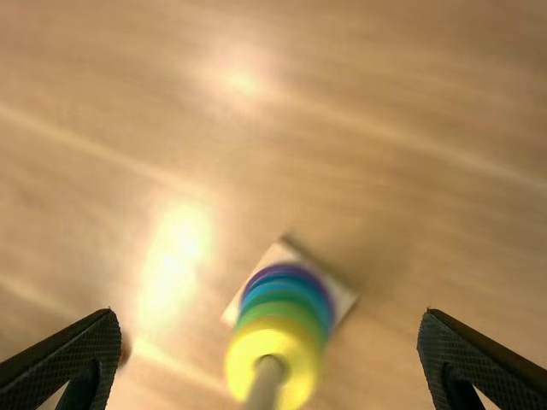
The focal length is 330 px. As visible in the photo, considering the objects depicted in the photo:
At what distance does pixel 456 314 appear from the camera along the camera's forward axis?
0.284 m

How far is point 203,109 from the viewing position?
1.032 feet

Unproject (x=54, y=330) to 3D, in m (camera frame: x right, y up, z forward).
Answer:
(-0.217, -0.127, 0.333)

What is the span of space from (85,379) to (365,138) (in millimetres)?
271

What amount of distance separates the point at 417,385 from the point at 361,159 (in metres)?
0.205

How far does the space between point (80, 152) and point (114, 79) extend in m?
0.080

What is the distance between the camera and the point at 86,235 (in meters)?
0.330

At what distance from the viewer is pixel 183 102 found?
1.041 feet

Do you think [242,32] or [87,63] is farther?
[87,63]

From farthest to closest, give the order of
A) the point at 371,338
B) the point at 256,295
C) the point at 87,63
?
the point at 87,63 > the point at 371,338 > the point at 256,295

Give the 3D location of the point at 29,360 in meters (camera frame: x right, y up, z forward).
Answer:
(-0.046, -0.030, 0.064)

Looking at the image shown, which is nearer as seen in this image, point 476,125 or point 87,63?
point 476,125

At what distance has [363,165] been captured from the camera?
29.5 cm

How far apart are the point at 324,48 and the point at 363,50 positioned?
35mm

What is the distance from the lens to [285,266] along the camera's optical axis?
268mm

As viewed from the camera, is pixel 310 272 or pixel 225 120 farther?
pixel 225 120

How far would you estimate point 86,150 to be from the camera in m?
0.330

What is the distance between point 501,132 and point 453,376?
27.3 cm

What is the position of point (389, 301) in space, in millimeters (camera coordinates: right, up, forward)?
(107, -84, 291)

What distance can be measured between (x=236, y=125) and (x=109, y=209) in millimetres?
150

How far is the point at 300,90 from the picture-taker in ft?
0.992

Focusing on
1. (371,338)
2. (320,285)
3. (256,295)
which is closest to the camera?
(256,295)

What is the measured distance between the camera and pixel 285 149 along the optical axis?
0.998ft
